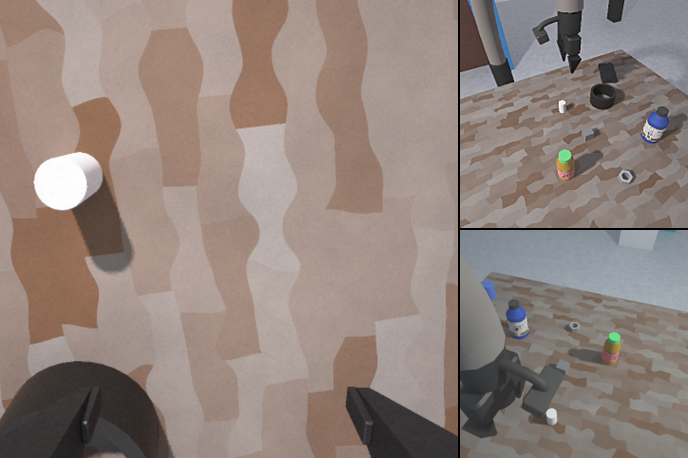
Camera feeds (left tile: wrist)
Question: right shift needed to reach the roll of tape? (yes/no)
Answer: No.

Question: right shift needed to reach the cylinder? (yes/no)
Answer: No.

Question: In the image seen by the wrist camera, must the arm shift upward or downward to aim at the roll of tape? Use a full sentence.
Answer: In image space, the end effector points at the roll of tape after moving down.

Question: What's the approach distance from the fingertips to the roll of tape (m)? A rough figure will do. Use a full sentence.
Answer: Depth-wise, along the approach, the roll of tape lies in front of the fingers by 0.08 m.

